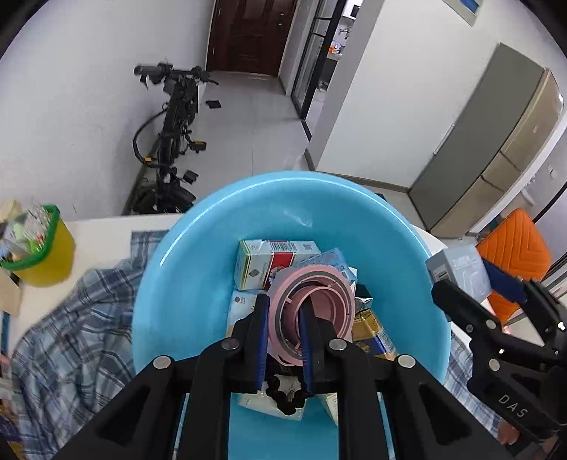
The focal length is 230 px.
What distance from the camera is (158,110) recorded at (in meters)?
1.40

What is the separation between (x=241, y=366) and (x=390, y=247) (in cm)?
22.0

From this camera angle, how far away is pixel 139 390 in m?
0.05

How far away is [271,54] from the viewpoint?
283.4 cm

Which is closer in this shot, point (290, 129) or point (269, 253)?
point (269, 253)

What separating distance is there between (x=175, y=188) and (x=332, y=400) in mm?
948

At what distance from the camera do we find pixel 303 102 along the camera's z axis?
2.20 metres

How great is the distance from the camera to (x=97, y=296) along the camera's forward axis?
0.682ft

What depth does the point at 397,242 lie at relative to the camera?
0.758ft

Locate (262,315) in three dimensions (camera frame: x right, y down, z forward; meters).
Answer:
(-0.010, 0.039, 0.096)

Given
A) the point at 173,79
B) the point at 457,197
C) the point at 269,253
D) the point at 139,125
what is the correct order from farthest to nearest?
the point at 457,197 > the point at 139,125 > the point at 173,79 > the point at 269,253

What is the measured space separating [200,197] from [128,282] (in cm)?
118.0

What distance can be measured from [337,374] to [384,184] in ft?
6.51

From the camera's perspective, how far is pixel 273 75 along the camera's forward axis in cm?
317.2

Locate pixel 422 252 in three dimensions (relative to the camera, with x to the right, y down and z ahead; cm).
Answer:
(15.6, 2.3, 21.9)

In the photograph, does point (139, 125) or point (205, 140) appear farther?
point (205, 140)

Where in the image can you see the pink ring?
(330, 300)

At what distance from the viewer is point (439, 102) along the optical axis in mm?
1108
